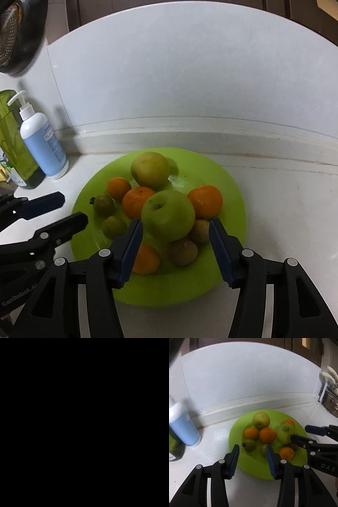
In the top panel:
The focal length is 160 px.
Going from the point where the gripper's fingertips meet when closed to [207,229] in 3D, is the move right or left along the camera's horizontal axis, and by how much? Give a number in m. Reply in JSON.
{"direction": "right", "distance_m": 0.031}

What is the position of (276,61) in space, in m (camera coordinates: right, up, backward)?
(0.145, 0.154, -0.148)

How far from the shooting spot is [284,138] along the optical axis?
0.22 m

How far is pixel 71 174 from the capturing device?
269 millimetres

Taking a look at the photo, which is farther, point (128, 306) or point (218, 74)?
point (218, 74)

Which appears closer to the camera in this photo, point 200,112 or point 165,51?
point 165,51

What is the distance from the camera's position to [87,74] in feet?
0.66

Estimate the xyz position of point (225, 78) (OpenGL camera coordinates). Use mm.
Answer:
(77, 127, -188)

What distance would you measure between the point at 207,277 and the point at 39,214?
17.6 centimetres

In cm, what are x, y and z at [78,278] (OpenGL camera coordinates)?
(-4.8, -5.5, -5.9)

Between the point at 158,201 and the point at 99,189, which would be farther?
the point at 99,189

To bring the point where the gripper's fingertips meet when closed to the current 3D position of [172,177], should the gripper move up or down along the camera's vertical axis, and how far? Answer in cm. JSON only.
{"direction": "up", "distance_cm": 3.2}

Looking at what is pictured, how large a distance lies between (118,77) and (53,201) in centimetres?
19.2

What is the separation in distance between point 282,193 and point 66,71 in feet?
1.32

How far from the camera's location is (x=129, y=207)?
0.547ft

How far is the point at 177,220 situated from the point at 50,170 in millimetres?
259

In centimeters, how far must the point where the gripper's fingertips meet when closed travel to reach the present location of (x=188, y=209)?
1.7

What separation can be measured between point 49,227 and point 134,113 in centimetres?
21.1

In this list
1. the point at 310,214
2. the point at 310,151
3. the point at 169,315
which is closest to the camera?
the point at 169,315

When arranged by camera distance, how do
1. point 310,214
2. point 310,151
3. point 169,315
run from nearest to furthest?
point 169,315 < point 310,214 < point 310,151

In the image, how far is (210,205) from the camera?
0.16 metres

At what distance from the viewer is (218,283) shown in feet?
0.41

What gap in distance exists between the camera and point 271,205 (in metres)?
0.18

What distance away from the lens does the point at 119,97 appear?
23.1cm

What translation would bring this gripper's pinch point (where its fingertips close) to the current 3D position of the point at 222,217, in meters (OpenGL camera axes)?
(0.053, -0.010, -0.038)

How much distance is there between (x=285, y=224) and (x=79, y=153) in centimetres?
39.2

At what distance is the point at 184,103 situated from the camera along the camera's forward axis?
227 millimetres
